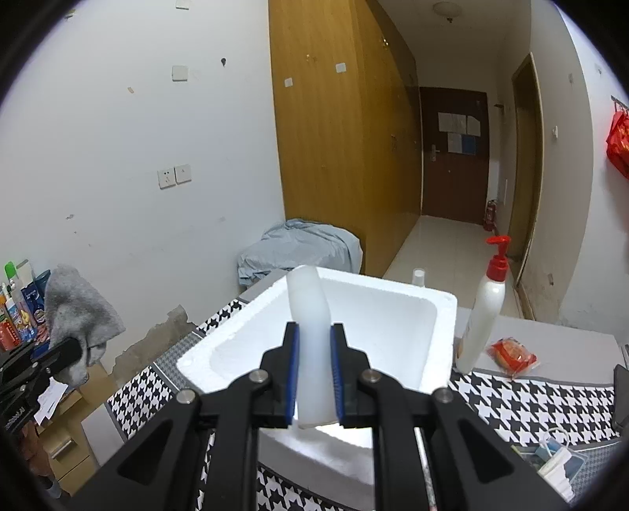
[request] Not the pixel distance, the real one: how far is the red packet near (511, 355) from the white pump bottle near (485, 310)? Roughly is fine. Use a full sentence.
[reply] Taking depth into account, the red packet near (511, 355) and the white pump bottle near (485, 310) are 13 cm apart.
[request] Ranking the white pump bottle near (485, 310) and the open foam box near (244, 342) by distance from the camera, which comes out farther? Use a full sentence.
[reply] Of the white pump bottle near (485, 310) and the open foam box near (244, 342), the one sitting further away is the white pump bottle.
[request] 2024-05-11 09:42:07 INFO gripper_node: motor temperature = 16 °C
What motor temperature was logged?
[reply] 16 °C
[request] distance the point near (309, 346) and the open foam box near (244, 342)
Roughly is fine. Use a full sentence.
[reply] The direct distance between the point near (309, 346) and the open foam box near (244, 342) works out to 9 cm.
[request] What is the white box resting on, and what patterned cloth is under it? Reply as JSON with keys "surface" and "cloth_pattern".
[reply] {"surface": "table", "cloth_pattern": "black and white houndstooth"}
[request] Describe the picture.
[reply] A black gripper holds a white cylindrical object over a white box on a table, with a wooden wardrobe and a hallway leading to a dark door behind.
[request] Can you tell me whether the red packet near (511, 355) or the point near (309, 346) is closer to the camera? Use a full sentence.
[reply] Of the red packet near (511, 355) and the point near (309, 346), the lower depth value goes to the point near (309, 346).
